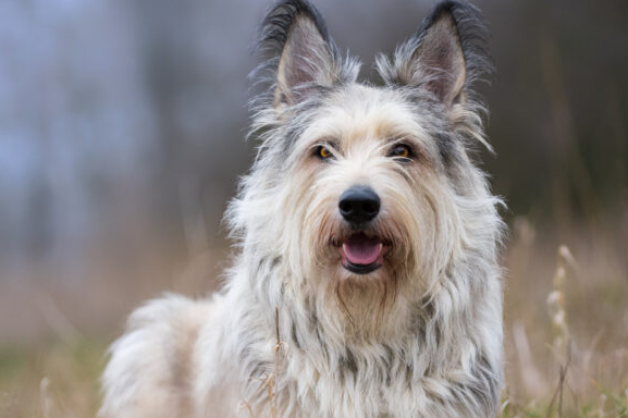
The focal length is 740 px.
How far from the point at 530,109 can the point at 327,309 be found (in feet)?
35.4

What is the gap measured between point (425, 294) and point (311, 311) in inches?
20.9

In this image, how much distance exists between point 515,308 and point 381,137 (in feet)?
9.35

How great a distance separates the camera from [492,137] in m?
13.1

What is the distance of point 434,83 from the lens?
398 cm

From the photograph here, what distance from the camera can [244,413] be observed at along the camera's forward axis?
10.9 feet

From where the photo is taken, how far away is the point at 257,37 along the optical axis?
388 centimetres

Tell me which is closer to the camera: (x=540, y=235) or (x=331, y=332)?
(x=331, y=332)

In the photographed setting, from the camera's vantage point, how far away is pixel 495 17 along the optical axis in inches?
554

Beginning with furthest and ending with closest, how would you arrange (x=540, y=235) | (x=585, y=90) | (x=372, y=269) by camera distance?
(x=585, y=90) → (x=540, y=235) → (x=372, y=269)

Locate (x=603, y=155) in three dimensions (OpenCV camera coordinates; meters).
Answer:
(4.73, -0.87, 12.34)

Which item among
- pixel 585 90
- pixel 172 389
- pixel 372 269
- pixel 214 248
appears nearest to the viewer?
pixel 372 269

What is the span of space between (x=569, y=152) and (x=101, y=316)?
6590mm

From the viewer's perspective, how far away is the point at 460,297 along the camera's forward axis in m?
3.45

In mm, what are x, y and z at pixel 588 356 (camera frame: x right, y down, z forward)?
(1546, 835, 4182)

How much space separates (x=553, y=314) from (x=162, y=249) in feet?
23.6

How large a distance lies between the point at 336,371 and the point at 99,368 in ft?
13.4

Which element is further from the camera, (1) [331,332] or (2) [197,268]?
(2) [197,268]

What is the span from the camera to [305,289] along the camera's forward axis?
3388 mm

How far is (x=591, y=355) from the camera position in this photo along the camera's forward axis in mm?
4519

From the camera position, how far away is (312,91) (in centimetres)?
393

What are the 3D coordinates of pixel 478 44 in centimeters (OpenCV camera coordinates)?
(88, -88, 407)
